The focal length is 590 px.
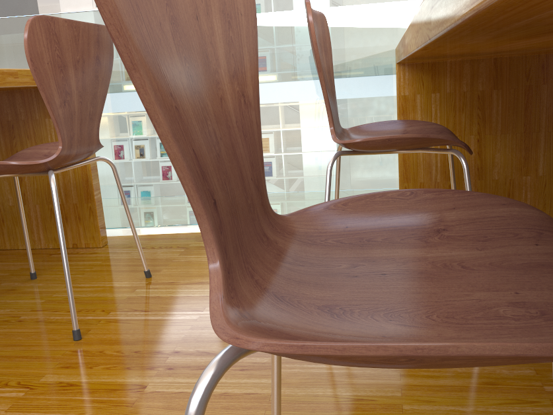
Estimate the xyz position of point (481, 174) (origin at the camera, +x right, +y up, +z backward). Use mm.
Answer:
(681, 111, -1929)

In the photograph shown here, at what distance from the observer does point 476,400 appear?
0.95m

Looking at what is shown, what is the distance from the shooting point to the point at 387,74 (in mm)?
1966

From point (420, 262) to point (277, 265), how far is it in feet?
0.42

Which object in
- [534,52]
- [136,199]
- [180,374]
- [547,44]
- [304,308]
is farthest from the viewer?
[136,199]

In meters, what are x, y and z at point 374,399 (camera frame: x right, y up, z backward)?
(0.16, -0.32, -0.98)

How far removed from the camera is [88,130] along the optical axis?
1.45 metres

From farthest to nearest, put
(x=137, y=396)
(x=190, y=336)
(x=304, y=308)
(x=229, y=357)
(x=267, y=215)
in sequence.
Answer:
(x=190, y=336), (x=137, y=396), (x=267, y=215), (x=304, y=308), (x=229, y=357)

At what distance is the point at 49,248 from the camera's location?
6.87 feet

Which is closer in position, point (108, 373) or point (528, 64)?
point (108, 373)

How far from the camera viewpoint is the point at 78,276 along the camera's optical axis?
1756mm

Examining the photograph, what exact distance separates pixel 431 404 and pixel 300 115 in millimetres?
1262

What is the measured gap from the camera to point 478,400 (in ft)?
3.11

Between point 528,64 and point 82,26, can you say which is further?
point 528,64

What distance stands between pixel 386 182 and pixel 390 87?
33cm

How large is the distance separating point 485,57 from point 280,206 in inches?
33.0

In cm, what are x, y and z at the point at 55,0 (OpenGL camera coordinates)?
(-437, 409, -1172)

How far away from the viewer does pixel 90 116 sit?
1.45 meters

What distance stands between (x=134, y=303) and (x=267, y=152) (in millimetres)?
784

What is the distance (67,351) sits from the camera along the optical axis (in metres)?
1.25

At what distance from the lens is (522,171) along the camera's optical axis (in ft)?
6.25

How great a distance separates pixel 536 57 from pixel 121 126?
4.60 ft

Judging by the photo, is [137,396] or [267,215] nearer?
[267,215]
